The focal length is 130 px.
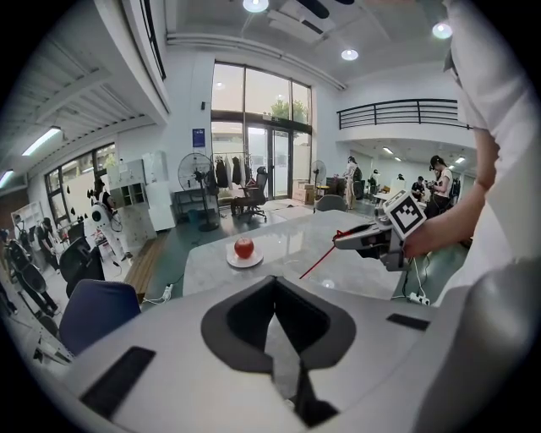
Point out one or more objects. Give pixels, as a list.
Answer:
- stick (323, 257)

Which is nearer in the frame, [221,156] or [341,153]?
[221,156]

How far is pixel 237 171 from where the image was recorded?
117.11 inches

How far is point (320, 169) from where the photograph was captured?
156.08 inches

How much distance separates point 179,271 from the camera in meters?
1.273

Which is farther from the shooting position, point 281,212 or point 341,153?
point 341,153

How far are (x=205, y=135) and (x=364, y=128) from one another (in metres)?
4.714

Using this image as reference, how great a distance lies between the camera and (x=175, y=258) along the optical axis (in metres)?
1.470

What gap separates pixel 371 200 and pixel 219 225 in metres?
5.755

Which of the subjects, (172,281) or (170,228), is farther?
(170,228)

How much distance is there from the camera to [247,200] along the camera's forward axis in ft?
8.699

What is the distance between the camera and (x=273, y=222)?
100.26 inches

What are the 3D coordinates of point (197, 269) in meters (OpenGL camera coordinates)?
(-0.288, -0.201, -0.426)

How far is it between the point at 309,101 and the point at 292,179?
2937 millimetres

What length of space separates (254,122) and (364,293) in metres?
3.939

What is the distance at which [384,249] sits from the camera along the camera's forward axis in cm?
21.0

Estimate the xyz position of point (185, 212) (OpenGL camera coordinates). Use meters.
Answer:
(-2.032, 0.098, -2.638)

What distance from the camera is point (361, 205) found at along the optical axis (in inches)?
156.50
